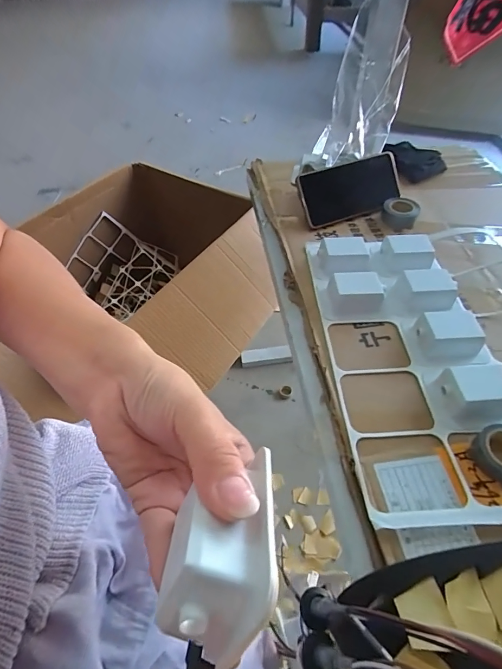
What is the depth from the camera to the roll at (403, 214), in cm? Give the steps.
Opposite edges: (380, 212), (419, 212)
True size across the view: about 5.8 cm
Apparent size = 419 - 380 = 39 px
Focal length: about 370 px
Distance = focal length * true size / apparent size = 370 * 5.8 / 39 = 55.0 cm
